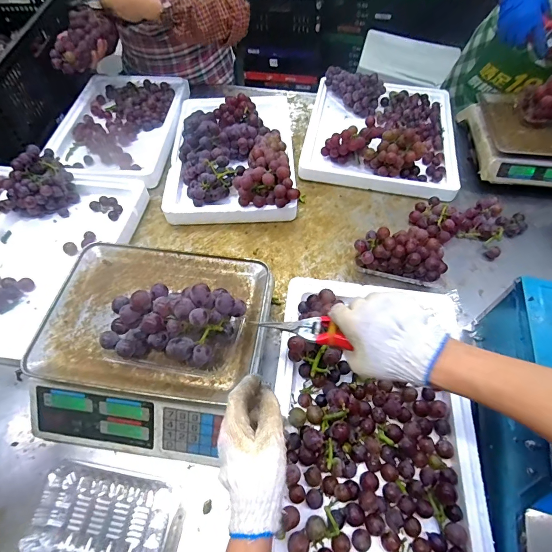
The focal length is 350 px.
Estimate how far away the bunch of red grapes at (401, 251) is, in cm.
70.0
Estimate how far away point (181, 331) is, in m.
0.43
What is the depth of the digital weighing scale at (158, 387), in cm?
56.5
